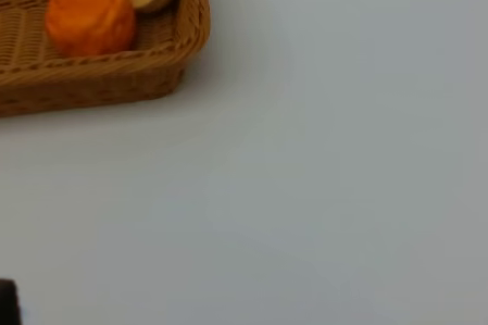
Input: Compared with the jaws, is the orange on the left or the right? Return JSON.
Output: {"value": "left"}
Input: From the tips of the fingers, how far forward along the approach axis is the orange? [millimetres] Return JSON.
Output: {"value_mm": 428}
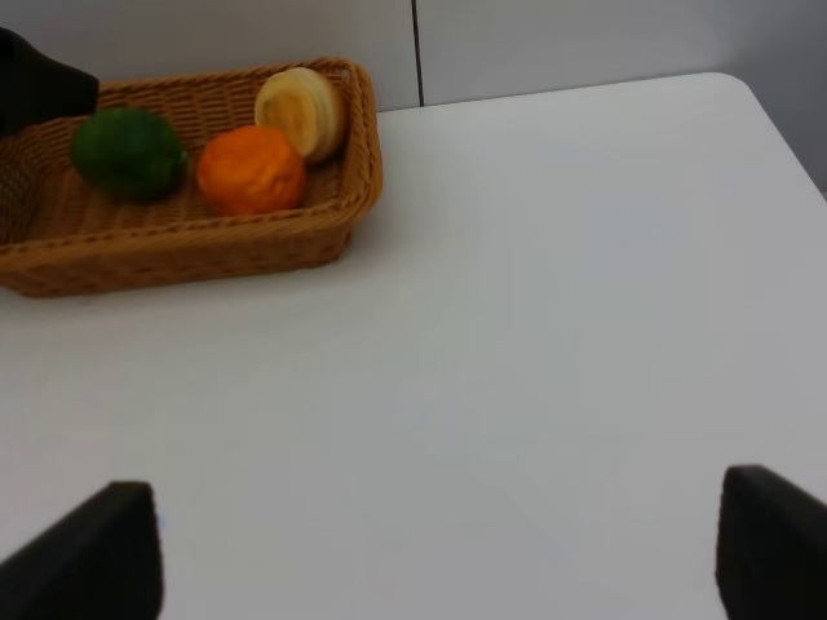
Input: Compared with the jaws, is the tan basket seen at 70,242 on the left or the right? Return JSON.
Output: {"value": "left"}
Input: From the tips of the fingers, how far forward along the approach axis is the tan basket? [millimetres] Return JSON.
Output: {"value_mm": 365}
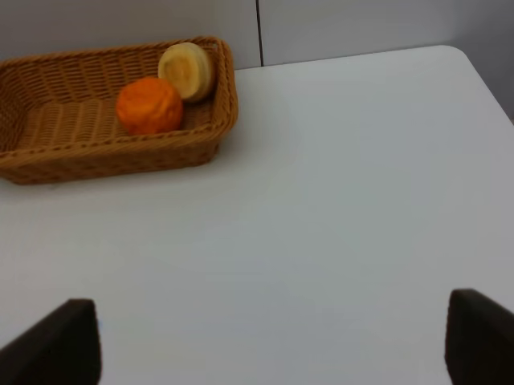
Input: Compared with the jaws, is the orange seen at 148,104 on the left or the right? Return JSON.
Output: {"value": "left"}
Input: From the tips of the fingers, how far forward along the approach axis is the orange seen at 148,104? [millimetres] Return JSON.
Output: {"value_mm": 428}
